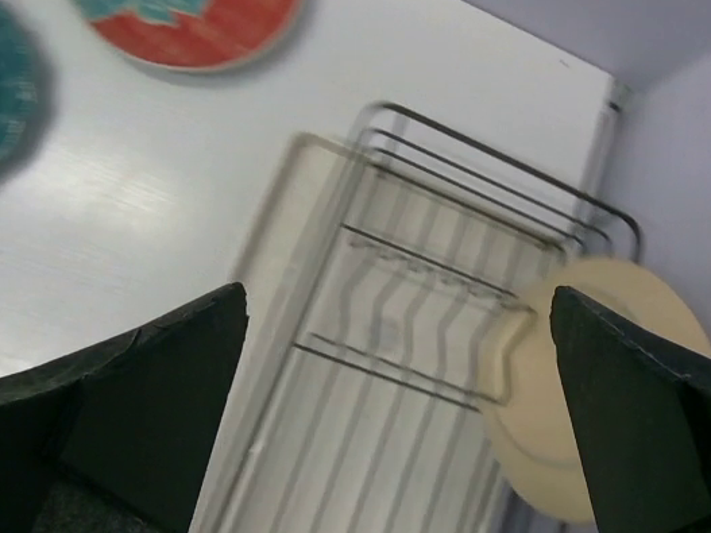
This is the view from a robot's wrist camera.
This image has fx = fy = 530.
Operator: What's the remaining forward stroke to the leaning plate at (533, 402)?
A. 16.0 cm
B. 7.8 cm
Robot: B
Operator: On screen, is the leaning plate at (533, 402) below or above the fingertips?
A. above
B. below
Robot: B
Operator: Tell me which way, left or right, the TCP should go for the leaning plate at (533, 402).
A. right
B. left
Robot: A
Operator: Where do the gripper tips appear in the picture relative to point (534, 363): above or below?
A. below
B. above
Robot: B
